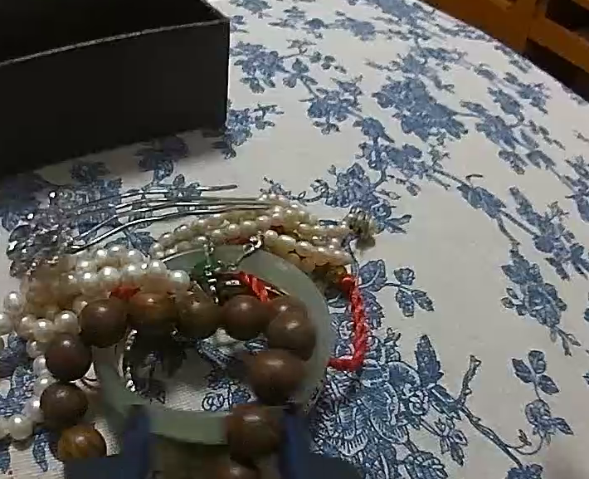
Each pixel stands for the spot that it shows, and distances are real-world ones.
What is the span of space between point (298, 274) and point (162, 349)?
0.050 metres

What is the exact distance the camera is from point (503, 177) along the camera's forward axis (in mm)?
252

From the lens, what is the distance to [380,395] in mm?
156

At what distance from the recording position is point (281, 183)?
0.224m

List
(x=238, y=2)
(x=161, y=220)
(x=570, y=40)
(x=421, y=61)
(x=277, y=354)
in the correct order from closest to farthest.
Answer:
(x=277, y=354)
(x=161, y=220)
(x=421, y=61)
(x=238, y=2)
(x=570, y=40)

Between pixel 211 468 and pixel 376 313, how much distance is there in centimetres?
8.5

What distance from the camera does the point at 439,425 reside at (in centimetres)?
15.0

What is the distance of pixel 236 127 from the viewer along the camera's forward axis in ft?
0.825

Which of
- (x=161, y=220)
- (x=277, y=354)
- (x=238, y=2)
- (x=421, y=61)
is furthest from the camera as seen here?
(x=238, y=2)

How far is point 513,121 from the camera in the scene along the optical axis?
0.301 meters

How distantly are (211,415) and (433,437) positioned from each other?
0.071 metres

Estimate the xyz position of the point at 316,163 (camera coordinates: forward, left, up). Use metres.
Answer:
(0.238, -0.011, 0.036)

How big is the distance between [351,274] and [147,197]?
90 millimetres

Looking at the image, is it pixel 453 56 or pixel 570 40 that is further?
pixel 570 40

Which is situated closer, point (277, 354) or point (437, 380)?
point (277, 354)

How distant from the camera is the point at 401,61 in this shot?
1.107 feet

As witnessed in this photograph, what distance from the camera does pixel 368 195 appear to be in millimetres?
225

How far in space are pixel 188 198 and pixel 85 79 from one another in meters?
0.068

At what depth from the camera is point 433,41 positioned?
14.84 inches

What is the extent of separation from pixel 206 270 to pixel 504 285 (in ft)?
0.397

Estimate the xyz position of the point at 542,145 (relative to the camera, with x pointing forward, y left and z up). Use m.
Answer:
(0.286, -0.154, 0.060)

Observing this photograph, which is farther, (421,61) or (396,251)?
(421,61)

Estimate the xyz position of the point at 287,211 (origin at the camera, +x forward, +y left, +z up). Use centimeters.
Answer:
(18.6, 0.2, 1.0)
